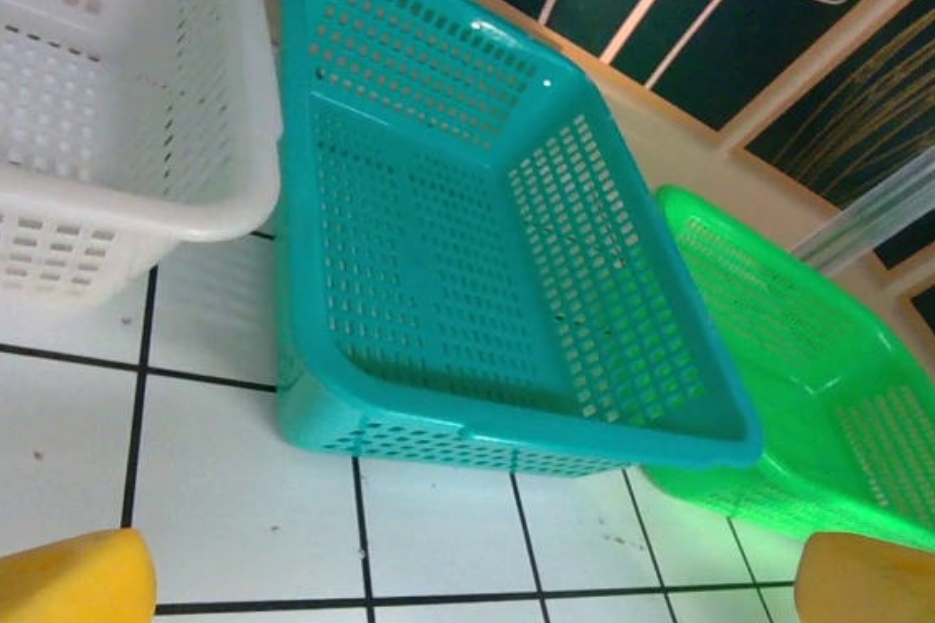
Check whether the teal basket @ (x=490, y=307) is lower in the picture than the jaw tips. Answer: No.
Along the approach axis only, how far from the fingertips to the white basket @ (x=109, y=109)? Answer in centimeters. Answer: Still 28.7 centimeters.
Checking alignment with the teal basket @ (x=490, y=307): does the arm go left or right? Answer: Hmm, right.
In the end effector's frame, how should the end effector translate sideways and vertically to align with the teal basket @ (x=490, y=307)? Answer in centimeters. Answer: Shift 1.5 centimeters right and 11.3 centimeters down.
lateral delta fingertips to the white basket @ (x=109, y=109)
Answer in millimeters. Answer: Approximately 190 millimeters left.
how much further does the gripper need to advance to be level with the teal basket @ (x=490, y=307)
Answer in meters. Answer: The teal basket @ (x=490, y=307) is 0.334 meters ahead.
